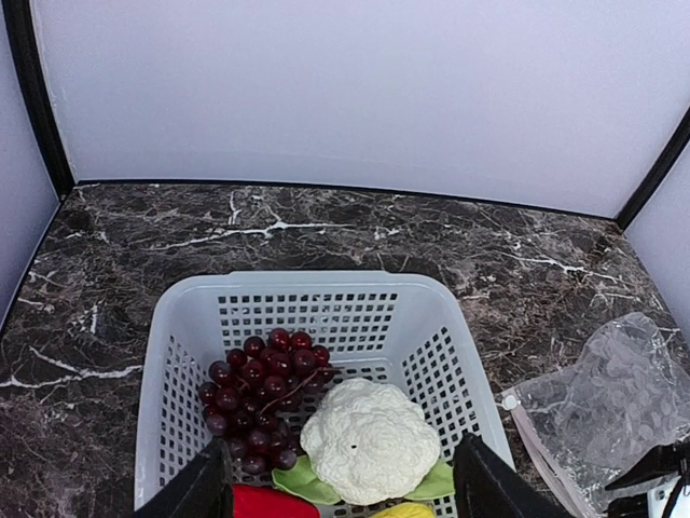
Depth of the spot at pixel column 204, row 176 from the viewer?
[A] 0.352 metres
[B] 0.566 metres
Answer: B
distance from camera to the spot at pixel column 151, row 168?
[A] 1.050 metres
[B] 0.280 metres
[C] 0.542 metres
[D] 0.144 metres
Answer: C
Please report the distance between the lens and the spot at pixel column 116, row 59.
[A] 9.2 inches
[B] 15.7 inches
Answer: B
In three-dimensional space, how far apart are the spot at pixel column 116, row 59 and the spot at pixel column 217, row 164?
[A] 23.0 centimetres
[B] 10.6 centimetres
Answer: A
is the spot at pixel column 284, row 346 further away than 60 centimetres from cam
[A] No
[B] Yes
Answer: A
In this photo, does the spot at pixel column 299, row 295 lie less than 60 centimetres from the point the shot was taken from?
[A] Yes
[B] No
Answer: A
